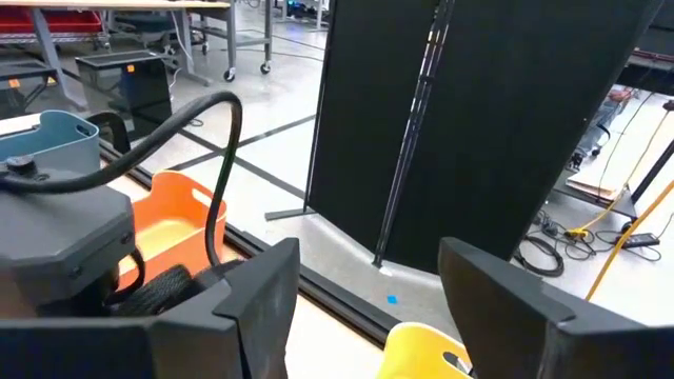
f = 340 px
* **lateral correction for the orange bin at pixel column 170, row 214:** Left.
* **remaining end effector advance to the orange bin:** 13.5 inches.
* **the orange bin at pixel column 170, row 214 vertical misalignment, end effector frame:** 5.7 inches down.
